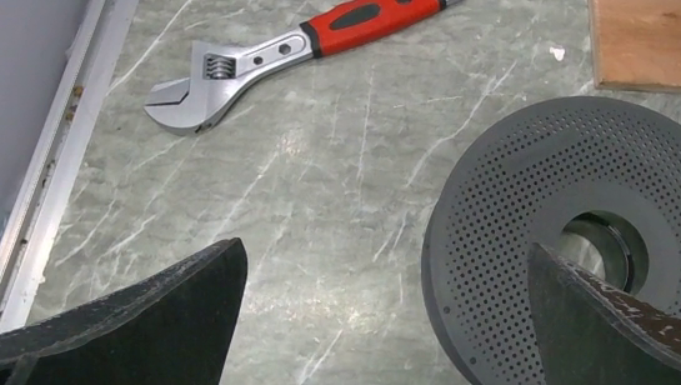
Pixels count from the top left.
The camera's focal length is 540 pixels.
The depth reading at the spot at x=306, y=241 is 37.2 centimetres.
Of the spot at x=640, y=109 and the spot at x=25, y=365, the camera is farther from the spot at x=640, y=109.
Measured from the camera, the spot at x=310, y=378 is 34.9 centimetres away.
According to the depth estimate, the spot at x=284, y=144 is 39.1 centimetres from the camera.
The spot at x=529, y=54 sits 39.8 centimetres from the camera.
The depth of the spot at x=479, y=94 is 39.2 centimetres.
